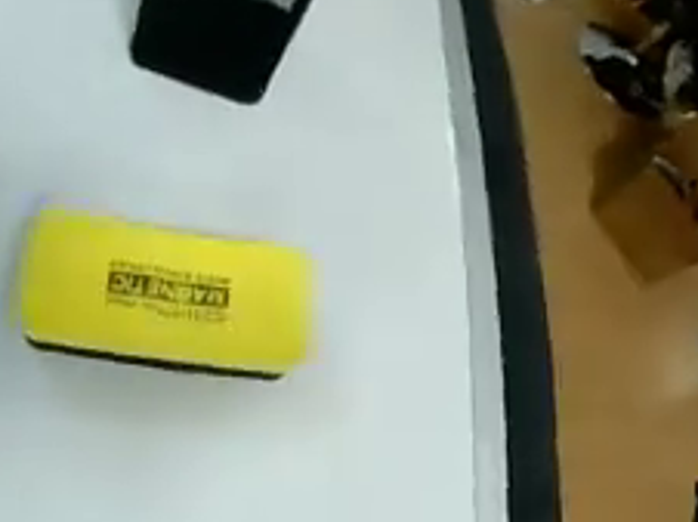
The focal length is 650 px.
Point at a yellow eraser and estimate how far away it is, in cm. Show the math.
Location: (131, 291)
Edge pixels: (23, 275), (311, 316)
Size in pixels = sqrt((311 - 23)**2 + (316 - 275)**2) = 291 px
Real size ~ 11.0 cm
Depth = focal length * real size / size in pixels = 650 * 11.0 / 291 = 24.6 cm
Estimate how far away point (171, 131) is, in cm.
29.6
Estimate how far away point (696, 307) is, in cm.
156.7
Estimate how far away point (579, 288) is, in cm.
143.7
